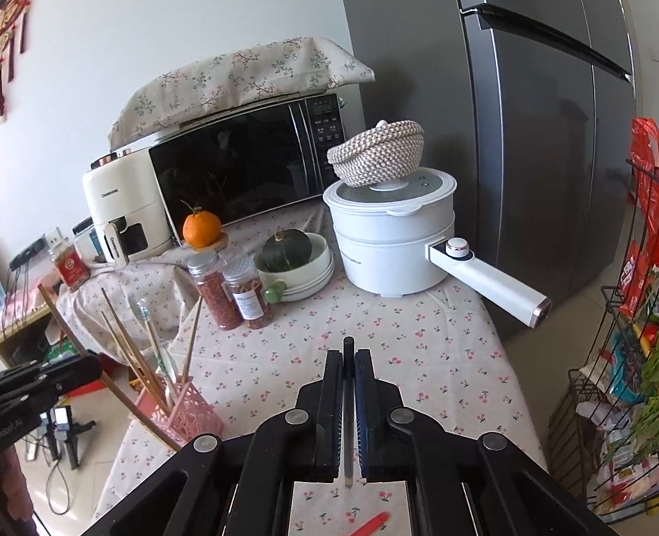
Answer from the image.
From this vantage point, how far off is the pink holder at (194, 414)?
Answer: Depth: 308 millimetres.
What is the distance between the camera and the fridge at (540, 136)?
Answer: Estimated at 437 millimetres.
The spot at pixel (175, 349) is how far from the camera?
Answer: About 513 millimetres.
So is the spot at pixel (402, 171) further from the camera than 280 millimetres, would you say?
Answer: yes
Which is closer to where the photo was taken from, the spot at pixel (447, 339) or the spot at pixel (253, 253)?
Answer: the spot at pixel (447, 339)
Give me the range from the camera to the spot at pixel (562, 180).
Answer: The depth is 507 millimetres.
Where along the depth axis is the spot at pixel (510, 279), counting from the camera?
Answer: 339 millimetres or so.
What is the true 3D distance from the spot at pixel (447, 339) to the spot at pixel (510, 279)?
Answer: Around 135 millimetres.
